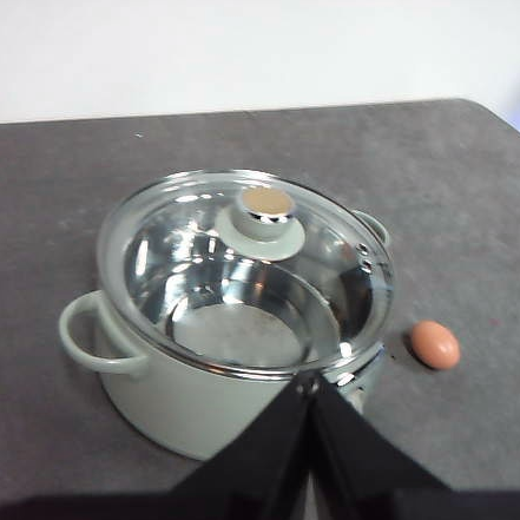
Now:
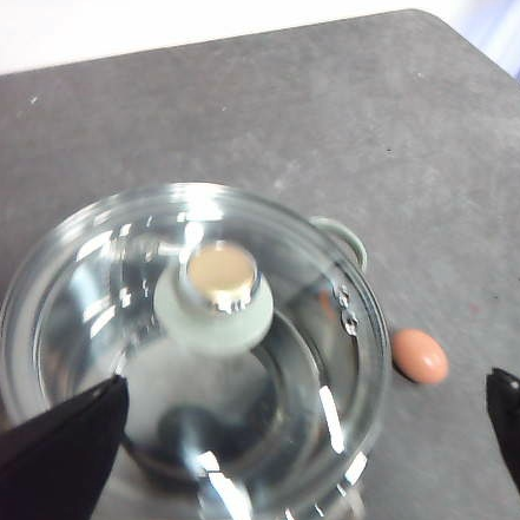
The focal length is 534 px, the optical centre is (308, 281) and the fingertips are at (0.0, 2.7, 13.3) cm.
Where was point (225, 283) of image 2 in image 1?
[268, 211]
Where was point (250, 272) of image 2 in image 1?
[288, 206]
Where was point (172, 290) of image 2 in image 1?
[230, 218]
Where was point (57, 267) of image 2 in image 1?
[153, 206]
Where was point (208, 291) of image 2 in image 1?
[255, 211]
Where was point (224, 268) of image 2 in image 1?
[269, 201]
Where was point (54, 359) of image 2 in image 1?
[139, 276]
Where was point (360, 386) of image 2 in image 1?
[370, 318]
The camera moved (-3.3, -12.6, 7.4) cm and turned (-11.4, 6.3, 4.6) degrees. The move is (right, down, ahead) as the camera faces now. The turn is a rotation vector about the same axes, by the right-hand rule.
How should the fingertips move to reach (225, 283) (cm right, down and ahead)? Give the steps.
In image 1: (268, 211)
Lens distortion: small
With the camera's turn undone = (268, 211) rotated by (11.4, -6.3, -4.6) degrees = (194, 103)
Disparity in y = 103 - 283 = -180 px
Pixels from centre = 103 - 281 = -178 px
Depth = (focal length * move down - pixels from centre * move ahead) / disparity = (534 * (-12.6) - (-178) * 7.4) / (-180) = (-6728.4 - (-1317.2)) / (-180) = -5411.2 / (-180) = 30.1 cm
Right of the camera = (x - centre x) * depth / focal length = (225 - 308) * 30.1 / 534 = -4.7 cm
Down from the camera = (y - centre y) * depth / focal length = (283 - 281) * 30.1 / 534 = 0.1 cm
From the fingertips = (right, down, depth) - fingertips = (-4.7, 0.1, 30.1) - (0.0, 2.7, 13.3) = (-4.7, -2.6, 16.8) cm
If I closed now, would that point be between the fingertips? no
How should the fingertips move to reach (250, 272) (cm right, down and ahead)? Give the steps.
In image 1: (288, 206)
Lens distortion: small
With the camera's turn undone = (288, 206) rotated by (11.4, -6.3, -4.6) degrees = (215, 96)
Disparity in y = 96 - 272 = -176 px
Pixels from centre = 96 - 281 = -185 px
Depth = (focal length * move down - pixels from centre * move ahead) / disparity = (534 * (-12.6) - (-185) * 7.4) / (-176) = (-6728.4 - (-1369)) / (-176) = -5359.4 / (-176) = 30.5 cm
Right of the camera = (x - centre x) * depth / focal length = (250 - 308) * 30.5 / 534 = -3.3 cm
Down from the camera = (y - centre y) * depth / focal length = (272 - 281) * 30.5 / 534 = -0.5 cm
From the fingertips = (right, down, depth) - fingertips = (-3.3, -0.5, 30.5) - (0.0, 2.7, 13.3) = (-3.3, -3.2, 17.2) cm
If I closed now, would that point be between the fingertips? no
